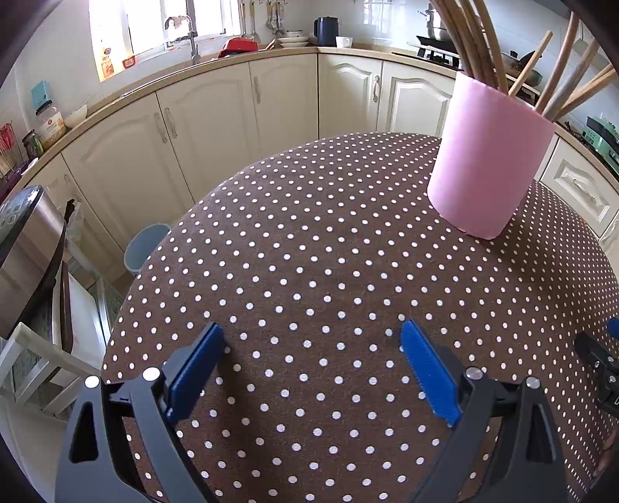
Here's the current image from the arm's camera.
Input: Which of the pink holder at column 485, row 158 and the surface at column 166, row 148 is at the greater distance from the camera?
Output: The surface at column 166, row 148
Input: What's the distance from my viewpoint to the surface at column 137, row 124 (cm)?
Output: 59.3 cm
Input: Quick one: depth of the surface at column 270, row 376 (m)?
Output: 0.100 m
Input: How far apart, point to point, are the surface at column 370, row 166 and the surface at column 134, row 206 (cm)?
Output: 99.7 cm
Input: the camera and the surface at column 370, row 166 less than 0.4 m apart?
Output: Yes
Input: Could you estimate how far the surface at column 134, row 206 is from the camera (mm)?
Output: 779 mm
